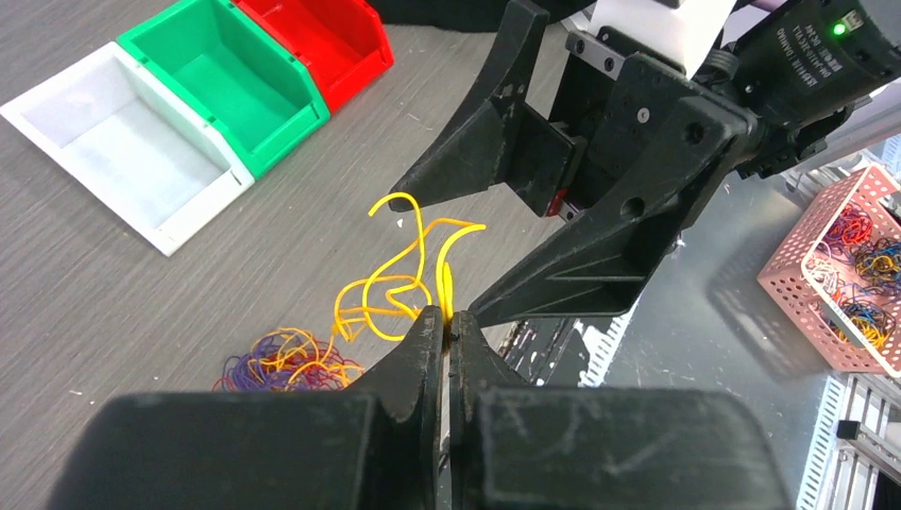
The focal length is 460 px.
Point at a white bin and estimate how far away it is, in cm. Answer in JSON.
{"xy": [101, 116], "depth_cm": 49.8}
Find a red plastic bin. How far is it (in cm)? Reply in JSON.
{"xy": [329, 31], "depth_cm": 61.7}
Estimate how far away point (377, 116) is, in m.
0.61
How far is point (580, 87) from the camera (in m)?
0.23
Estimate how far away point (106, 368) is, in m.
0.45
